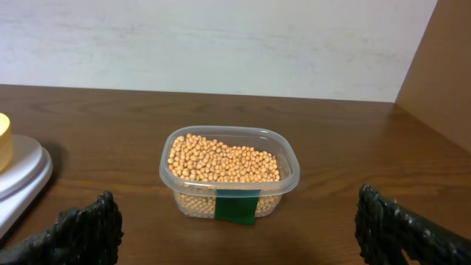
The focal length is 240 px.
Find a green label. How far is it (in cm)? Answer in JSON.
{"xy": [236, 209], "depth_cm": 26.8}
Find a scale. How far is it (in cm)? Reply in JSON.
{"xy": [25, 157], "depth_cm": 29.3}
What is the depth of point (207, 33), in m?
0.541
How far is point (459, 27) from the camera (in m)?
0.508
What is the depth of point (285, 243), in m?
0.268
